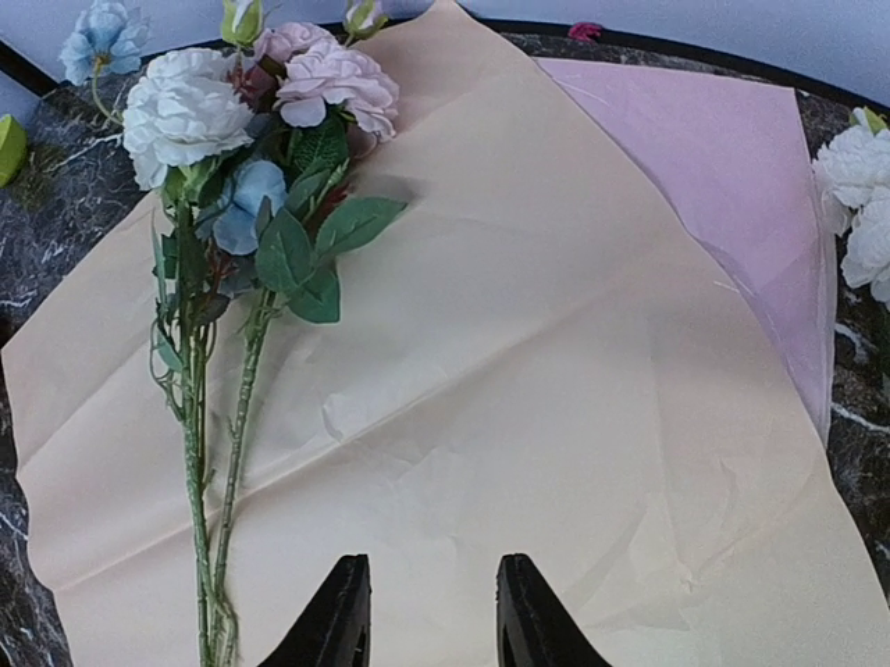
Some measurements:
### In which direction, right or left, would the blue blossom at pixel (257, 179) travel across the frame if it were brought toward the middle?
Right

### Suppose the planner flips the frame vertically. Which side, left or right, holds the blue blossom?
Left

